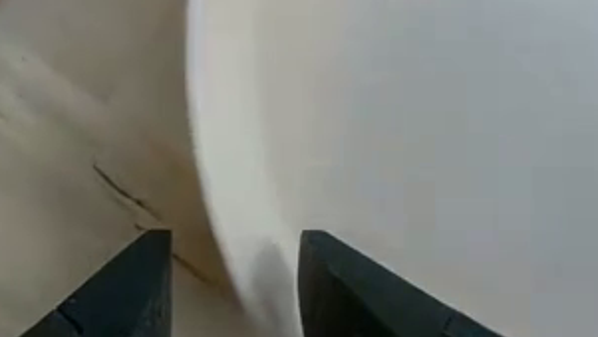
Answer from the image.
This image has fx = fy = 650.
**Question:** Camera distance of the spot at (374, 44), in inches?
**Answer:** 4.5 inches.

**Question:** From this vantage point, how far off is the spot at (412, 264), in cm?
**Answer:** 12.4 centimetres.

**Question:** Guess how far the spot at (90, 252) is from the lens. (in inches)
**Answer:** 4.7 inches.

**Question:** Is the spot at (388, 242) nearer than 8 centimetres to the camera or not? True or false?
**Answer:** False.

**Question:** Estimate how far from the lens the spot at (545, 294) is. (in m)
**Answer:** 0.130 metres.

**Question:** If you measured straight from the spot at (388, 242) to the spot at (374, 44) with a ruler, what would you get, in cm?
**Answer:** 3.6 centimetres.

